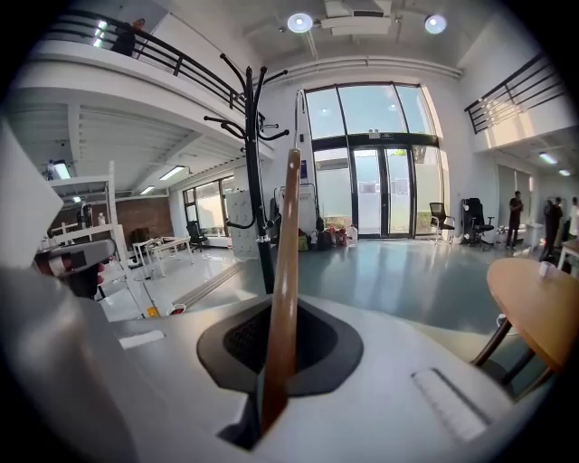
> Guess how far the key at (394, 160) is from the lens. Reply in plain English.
I'd need a view that shows the key, and this one doesn't.
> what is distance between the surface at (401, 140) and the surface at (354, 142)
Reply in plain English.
About 1.22 metres.
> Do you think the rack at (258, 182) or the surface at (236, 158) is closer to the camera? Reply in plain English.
The rack at (258, 182) is closest.
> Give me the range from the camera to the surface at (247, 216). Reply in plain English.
I'd estimate 3.47 metres.
